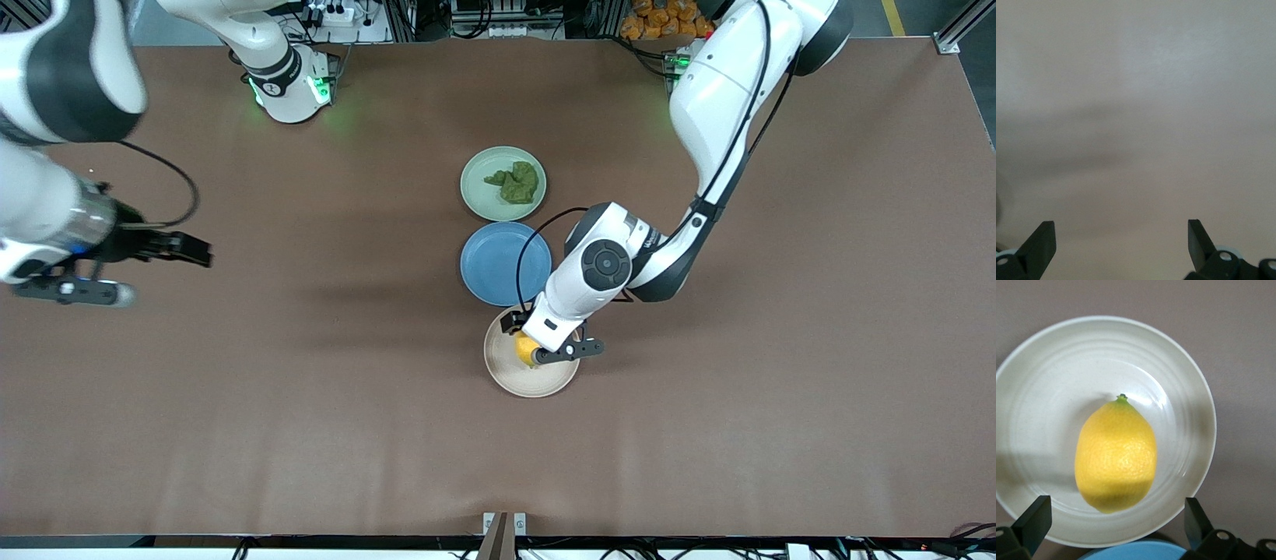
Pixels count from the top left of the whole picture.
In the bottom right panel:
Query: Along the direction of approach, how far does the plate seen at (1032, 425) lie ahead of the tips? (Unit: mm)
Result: 28 mm
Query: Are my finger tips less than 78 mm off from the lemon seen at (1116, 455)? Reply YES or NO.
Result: YES
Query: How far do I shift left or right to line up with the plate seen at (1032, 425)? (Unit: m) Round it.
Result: left: 0.07 m
